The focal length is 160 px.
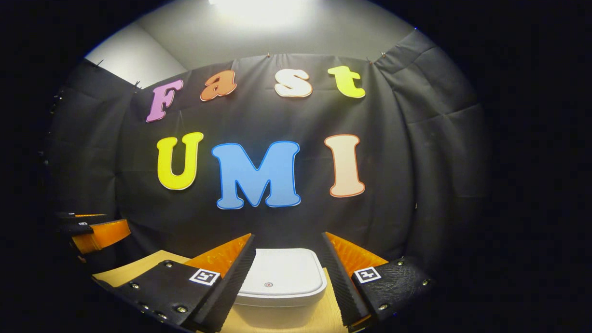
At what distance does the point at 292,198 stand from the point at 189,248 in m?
0.572

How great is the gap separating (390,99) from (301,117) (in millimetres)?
576

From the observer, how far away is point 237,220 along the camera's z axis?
545 mm

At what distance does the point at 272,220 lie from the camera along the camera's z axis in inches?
22.18

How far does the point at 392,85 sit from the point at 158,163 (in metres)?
1.421

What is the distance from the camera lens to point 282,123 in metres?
0.617

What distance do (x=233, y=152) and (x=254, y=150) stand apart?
83 millimetres

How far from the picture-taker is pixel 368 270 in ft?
0.219

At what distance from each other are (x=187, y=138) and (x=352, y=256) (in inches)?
28.70

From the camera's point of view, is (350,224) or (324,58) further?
(324,58)

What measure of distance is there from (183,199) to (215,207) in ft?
0.535

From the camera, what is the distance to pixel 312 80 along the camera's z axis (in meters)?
0.686

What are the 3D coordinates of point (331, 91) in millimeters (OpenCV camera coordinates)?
(182, -424, 681)

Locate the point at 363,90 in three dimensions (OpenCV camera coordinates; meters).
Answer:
(0.380, -0.483, 0.712)

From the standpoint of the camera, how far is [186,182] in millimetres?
532

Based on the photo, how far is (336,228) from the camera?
23.38 inches

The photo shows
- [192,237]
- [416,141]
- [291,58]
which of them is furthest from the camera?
[291,58]

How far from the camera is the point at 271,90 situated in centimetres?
64.1

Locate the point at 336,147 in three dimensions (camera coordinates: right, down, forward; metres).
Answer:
(0.169, -0.091, 0.633)

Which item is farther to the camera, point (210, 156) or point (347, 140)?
point (347, 140)

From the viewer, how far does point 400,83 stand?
658 mm

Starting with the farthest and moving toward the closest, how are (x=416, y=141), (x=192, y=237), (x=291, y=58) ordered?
1. (x=291, y=58)
2. (x=416, y=141)
3. (x=192, y=237)

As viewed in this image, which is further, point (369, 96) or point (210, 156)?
point (369, 96)
